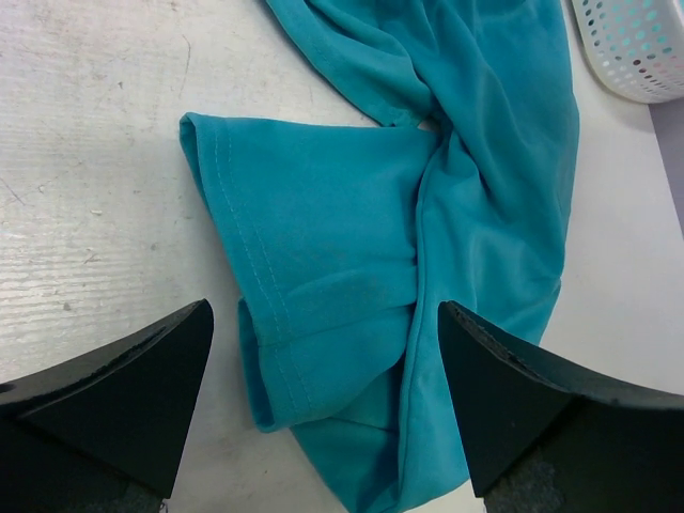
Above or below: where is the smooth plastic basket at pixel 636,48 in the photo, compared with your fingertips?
above
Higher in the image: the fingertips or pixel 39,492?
the fingertips
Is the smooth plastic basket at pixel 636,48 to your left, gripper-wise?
no
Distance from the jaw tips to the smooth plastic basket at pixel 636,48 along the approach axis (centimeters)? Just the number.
32.7
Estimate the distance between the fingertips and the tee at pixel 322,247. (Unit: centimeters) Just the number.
4.2
